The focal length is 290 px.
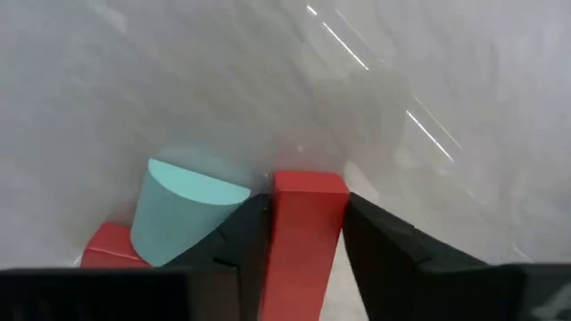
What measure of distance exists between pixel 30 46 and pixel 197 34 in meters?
0.049

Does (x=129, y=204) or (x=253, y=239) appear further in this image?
(x=129, y=204)

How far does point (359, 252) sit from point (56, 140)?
105 mm

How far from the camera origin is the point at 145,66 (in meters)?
0.091

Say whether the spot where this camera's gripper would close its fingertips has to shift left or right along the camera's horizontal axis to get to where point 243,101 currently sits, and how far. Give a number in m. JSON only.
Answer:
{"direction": "left", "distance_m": 0.024}

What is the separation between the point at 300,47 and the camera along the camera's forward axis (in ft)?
0.305

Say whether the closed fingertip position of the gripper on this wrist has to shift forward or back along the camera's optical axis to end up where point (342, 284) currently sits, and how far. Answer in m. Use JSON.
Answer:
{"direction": "forward", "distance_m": 0.023}

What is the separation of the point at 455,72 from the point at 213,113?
8.5 centimetres

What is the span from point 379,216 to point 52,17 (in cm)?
11.1

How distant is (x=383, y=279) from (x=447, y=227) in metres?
0.071

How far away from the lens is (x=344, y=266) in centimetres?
12.8

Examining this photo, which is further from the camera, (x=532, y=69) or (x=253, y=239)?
(x=532, y=69)

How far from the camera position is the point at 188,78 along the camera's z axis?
3.67 inches

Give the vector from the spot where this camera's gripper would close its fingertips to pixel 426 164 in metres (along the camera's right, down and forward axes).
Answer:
(0.045, -0.016, 0.004)

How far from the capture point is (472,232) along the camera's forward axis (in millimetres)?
128

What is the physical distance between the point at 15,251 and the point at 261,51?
0.394ft

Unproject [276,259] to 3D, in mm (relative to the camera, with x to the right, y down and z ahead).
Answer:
(-3, 35, 98)

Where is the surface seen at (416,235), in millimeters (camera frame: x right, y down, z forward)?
(32, 19, 71)

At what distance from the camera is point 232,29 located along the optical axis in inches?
3.51

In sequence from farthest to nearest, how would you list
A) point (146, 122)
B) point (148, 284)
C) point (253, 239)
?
point (146, 122) > point (253, 239) > point (148, 284)

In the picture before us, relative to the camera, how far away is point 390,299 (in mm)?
69

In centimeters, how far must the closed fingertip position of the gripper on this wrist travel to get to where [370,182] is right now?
2.6

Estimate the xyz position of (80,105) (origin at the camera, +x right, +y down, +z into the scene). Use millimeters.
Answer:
(-66, -17, 93)

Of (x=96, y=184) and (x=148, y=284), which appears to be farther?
(x=96, y=184)

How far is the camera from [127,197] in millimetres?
106

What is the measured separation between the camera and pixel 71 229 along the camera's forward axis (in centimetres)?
10.9

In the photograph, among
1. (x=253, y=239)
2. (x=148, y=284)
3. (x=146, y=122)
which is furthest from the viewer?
(x=146, y=122)
